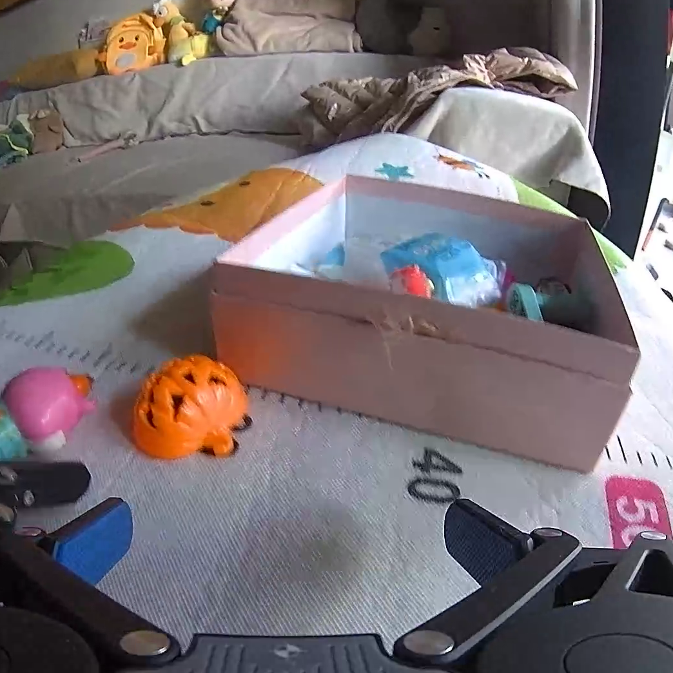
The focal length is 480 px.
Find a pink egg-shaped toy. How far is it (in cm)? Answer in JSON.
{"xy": [46, 401], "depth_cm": 20.5}
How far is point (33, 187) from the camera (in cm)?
111.5
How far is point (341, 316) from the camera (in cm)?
20.3
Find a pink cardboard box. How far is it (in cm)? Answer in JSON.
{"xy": [490, 378], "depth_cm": 18.8}
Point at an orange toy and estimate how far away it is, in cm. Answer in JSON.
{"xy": [192, 407], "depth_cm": 20.7}
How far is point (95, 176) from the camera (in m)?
1.074
